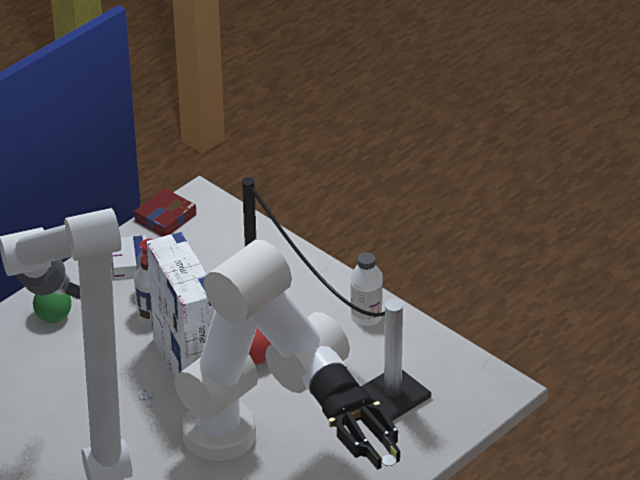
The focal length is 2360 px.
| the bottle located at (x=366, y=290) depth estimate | 4.00 m |
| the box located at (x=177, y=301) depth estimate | 3.79 m |
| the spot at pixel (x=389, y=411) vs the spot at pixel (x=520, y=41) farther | The spot at pixel (x=520, y=41) |
